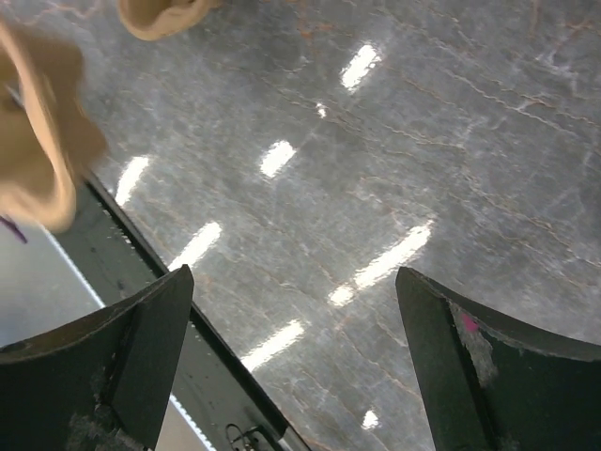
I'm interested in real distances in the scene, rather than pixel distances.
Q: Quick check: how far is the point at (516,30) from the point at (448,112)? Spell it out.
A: Six centimetres.
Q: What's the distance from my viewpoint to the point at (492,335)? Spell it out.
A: Eight centimetres.
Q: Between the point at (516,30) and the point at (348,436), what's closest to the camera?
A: The point at (516,30).
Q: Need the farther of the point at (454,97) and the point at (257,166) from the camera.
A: The point at (257,166).
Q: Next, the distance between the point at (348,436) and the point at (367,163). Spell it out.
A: Twenty-nine centimetres.
